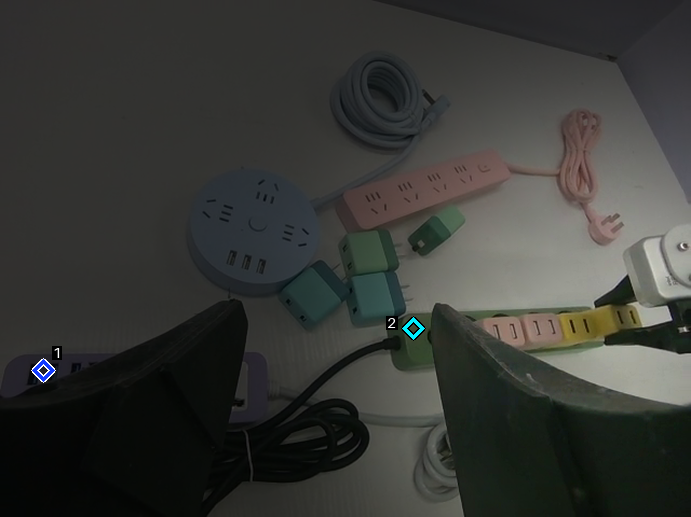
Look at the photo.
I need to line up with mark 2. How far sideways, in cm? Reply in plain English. It comes to 5.8 cm right.
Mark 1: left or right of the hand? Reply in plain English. left
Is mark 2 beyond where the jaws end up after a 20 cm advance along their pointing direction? No
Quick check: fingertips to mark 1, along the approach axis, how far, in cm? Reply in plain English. Mark 1: 2.5 cm.
